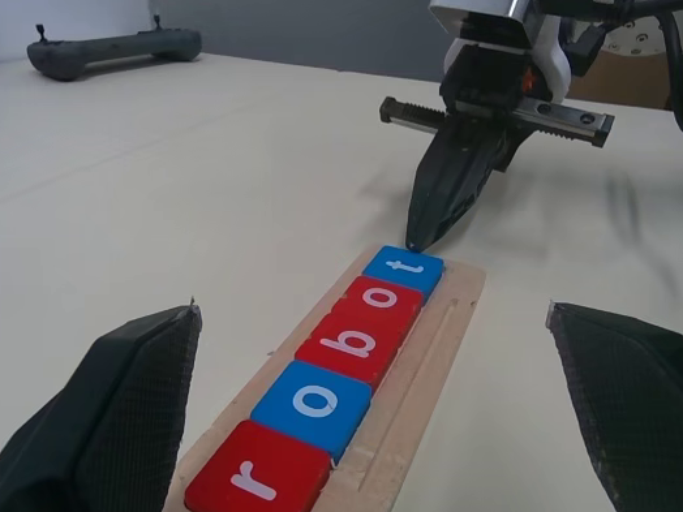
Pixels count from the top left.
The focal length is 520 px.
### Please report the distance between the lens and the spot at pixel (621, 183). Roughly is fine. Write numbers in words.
Three hundred sixty-five millimetres.

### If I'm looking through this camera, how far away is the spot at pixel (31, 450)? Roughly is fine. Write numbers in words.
Fifty-nine millimetres.

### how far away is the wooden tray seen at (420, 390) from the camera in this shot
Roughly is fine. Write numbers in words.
One hundred seventy-nine millimetres.

